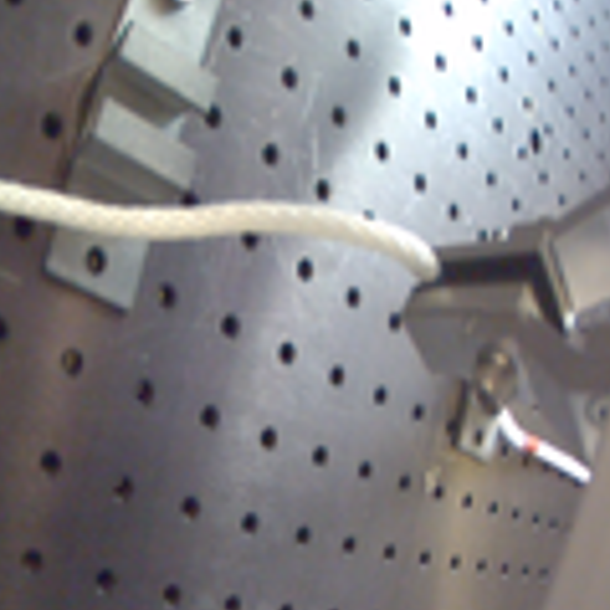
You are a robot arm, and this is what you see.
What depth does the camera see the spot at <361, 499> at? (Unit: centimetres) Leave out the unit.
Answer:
22.0
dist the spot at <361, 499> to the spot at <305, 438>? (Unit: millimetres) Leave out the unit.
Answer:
37
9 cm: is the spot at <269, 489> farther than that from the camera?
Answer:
Yep.
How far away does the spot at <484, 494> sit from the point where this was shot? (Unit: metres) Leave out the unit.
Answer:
0.270
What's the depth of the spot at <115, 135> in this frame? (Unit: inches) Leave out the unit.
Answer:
5.2
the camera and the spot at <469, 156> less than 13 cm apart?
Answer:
Nope.
